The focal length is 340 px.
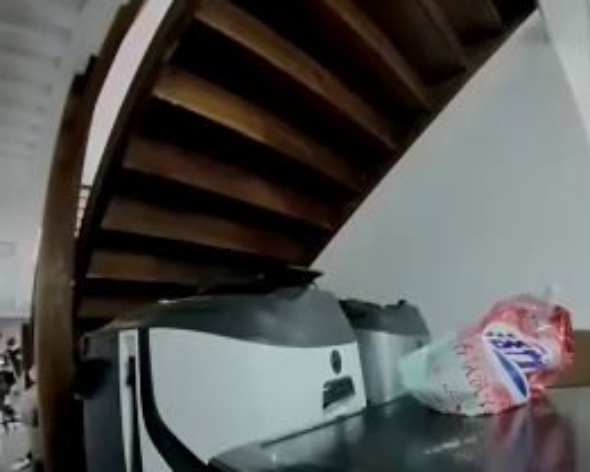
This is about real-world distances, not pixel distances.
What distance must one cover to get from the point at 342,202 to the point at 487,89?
1010mm

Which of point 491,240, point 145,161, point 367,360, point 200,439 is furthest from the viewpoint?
point 491,240

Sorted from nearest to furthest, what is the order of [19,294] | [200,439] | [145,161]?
[200,439] < [145,161] < [19,294]

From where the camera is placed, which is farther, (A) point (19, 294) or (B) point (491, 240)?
(A) point (19, 294)

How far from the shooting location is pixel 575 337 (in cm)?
79.7

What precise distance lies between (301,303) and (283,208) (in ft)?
3.65

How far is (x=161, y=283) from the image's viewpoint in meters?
1.76

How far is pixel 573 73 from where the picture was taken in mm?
1463

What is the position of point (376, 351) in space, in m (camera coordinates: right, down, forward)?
(0.287, 0.404, 1.135)

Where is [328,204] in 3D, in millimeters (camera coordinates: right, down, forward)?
(198, -190, 2028)

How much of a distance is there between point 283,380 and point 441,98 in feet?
5.60

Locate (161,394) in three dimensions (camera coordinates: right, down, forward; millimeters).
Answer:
(-259, 289, 583)

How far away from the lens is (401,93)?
163.0 centimetres

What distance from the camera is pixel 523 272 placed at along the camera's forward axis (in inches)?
53.25

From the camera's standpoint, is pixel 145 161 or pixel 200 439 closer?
pixel 200 439

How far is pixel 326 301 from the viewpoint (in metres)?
0.78

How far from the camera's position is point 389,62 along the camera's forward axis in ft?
4.77

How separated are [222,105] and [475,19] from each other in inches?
51.25

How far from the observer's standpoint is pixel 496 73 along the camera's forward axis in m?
1.58

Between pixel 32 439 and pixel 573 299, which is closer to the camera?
pixel 573 299

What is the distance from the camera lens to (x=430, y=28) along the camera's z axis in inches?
56.01

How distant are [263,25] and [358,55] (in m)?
0.42

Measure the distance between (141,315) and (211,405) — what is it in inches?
10.96
